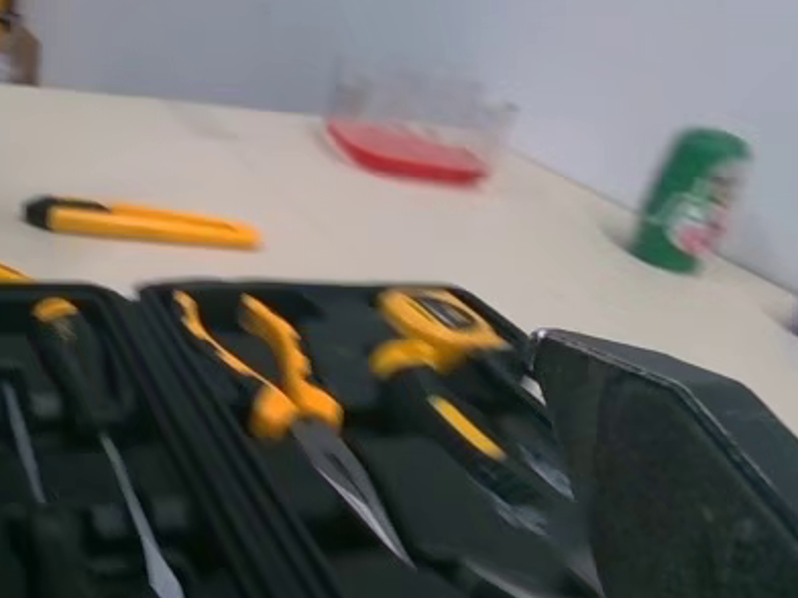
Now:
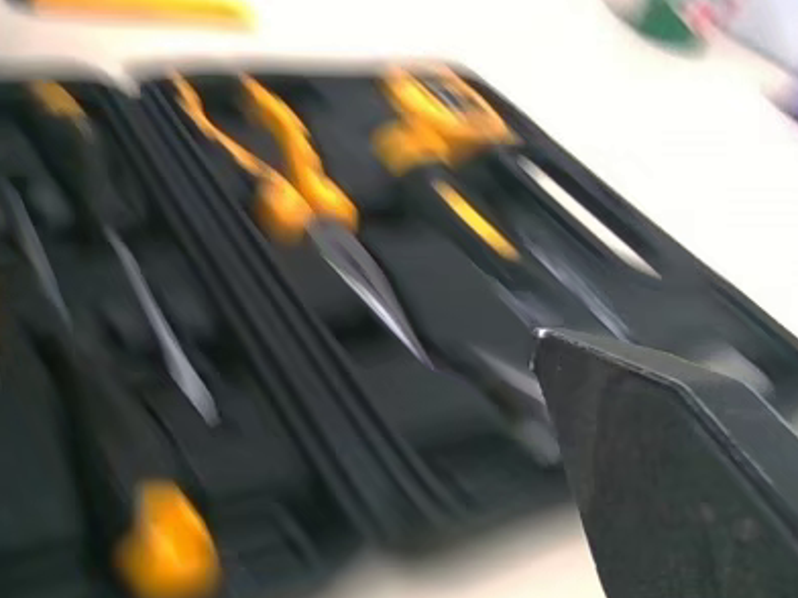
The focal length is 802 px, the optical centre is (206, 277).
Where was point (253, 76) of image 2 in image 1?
[252, 291]
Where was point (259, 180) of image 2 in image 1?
[250, 385]
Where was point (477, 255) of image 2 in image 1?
[469, 462]
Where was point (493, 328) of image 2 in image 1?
[480, 532]
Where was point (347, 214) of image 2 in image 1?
[334, 417]
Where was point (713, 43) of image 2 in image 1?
[707, 264]
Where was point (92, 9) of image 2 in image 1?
[108, 229]
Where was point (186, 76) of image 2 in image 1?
[187, 289]
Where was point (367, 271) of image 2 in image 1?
[352, 473]
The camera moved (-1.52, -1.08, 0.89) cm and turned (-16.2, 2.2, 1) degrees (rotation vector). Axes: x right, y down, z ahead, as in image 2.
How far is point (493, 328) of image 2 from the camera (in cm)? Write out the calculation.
In image 1: (480, 532)
Lens distortion: small
Corrected for the turn = (480, 532) rotated by (16.2, -2.2, -1) degrees = (436, 291)
Parallax in x = 436 - 493 = -57 px
Pixels from centre = 436 - 206 = 230 px
Depth = (focal length × move right - pixels from centre × move ahead) / parallax = (802 × (-1.52) - 230 × 0.89) / (-57) = (-1219.04 - 204.7) / (-57) = -1423.74 / (-57) = 25.0 cm
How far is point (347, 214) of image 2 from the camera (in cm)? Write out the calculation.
In image 1: (334, 417)
Lens distortion: small
Corrected for the turn = (334, 417) rotated by (16.2, -2.2, -1) degrees = (302, 186)
Parallax in x = 302 - 347 = -45 px
Pixels from centre = 302 - 206 = 96 px
Depth = (focal length × move right - pixels from centre × move ahead) / parallax = (802 × (-1.52) - 96 × 0.89) / (-45) = (-1219.04 - 85.44) / (-45) = -1304.48 / (-45) = 29.0 cm
